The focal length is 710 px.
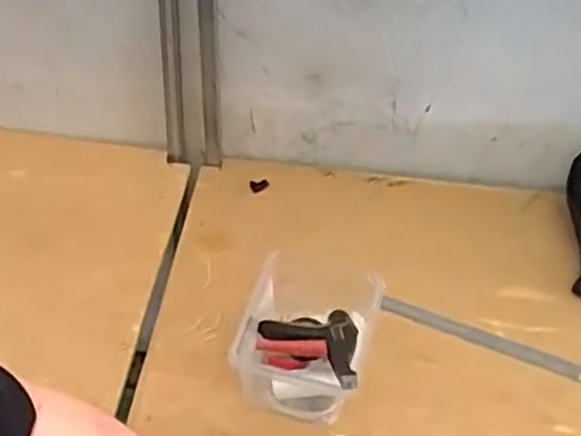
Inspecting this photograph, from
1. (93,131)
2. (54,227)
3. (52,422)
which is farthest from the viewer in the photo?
(93,131)

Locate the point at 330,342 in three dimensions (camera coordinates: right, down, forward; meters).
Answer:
(0.051, 0.158, 0.902)

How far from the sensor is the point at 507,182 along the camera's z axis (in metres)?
1.282

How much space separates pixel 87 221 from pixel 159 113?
33.6 centimetres

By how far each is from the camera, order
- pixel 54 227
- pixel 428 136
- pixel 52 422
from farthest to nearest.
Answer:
pixel 428 136 > pixel 54 227 > pixel 52 422

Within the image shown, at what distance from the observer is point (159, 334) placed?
1.034 meters

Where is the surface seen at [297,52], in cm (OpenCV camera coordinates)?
(1.1, -26.4, 115.8)

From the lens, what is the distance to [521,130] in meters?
1.225

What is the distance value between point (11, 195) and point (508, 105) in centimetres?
81.7

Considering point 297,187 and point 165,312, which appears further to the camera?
point 297,187

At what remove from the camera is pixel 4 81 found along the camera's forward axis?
1269mm

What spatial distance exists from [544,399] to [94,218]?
2.382 feet

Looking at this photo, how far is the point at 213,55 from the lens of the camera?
3.826 feet

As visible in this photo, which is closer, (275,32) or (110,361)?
(110,361)

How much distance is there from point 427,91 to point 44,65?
655 mm

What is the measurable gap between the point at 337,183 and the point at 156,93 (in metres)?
0.384

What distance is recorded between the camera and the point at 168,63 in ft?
3.920

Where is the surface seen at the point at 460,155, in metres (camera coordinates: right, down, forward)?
(0.296, -0.108, 1.268)

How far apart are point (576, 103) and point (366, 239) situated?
0.402m

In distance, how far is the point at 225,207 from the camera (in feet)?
3.940

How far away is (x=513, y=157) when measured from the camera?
1254 millimetres

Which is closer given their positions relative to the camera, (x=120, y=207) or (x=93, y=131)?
(x=120, y=207)

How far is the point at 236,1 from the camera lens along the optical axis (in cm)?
108.5
